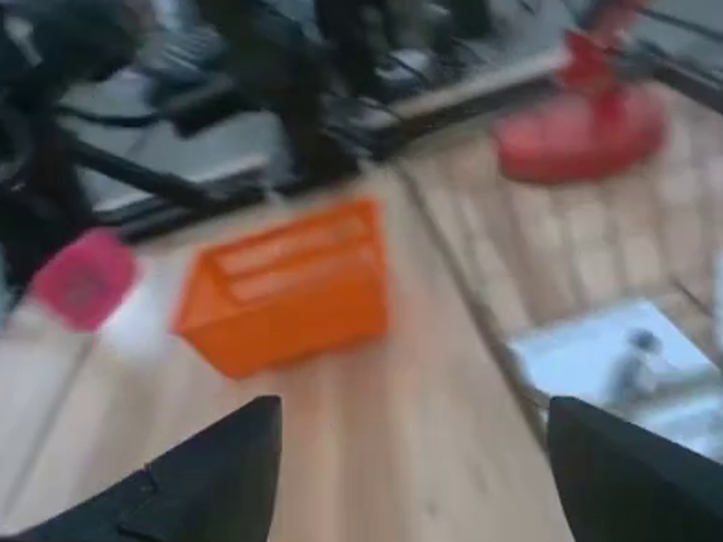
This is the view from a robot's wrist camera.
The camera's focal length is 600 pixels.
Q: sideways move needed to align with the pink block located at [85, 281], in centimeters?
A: left 13.1 cm
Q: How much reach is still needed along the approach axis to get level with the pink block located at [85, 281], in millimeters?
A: 154 mm
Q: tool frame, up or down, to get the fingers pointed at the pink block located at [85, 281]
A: down
